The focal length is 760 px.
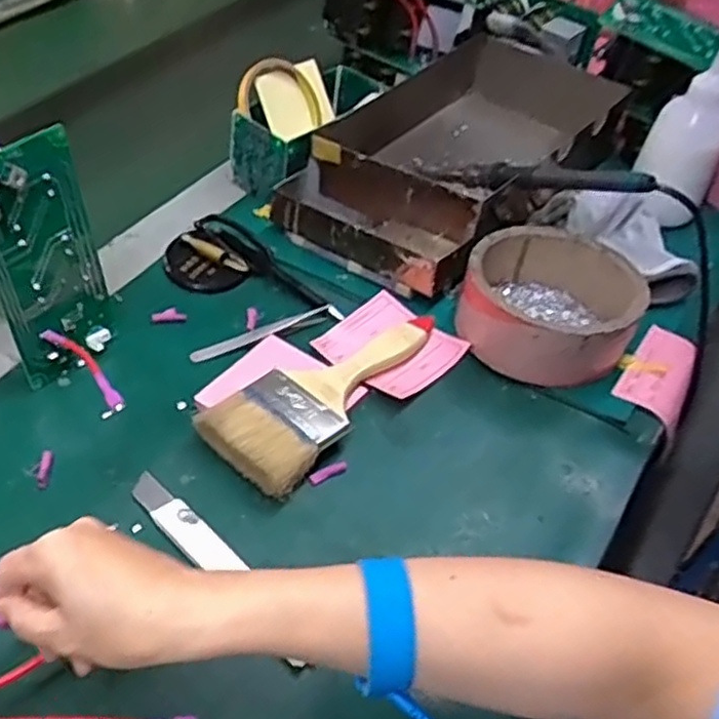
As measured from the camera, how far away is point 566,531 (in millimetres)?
476

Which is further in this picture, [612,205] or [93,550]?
[612,205]

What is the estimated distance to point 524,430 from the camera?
52.7 centimetres

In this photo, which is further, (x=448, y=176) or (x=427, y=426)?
(x=448, y=176)

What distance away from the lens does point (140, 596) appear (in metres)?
0.30

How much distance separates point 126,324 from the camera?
555 mm

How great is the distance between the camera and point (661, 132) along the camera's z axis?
2.328ft

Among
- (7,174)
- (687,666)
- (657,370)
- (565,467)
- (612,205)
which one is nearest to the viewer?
(687,666)

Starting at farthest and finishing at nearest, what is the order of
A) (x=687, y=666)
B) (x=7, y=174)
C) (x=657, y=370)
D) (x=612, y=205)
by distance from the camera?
(x=612, y=205) > (x=657, y=370) > (x=7, y=174) > (x=687, y=666)

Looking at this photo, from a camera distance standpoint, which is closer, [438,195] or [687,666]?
[687,666]

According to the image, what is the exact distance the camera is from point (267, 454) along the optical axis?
45.4 cm

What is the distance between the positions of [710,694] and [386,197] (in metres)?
0.44

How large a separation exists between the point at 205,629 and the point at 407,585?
0.282ft

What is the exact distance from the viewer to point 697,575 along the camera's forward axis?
1.15 m

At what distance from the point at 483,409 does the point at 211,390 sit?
0.19m

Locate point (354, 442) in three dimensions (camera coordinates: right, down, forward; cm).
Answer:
(-0.4, 5.6, 50.1)

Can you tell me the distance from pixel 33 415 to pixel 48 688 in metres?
0.19

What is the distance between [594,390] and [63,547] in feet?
1.28

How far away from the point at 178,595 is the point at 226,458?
172mm

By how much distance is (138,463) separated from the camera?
18.33 inches

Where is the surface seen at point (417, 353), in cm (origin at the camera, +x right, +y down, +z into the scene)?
(4.0, -0.2, 55.7)

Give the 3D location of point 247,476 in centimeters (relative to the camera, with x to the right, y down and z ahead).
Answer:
(-6.9, 7.2, 45.9)

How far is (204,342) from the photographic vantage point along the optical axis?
55.4cm
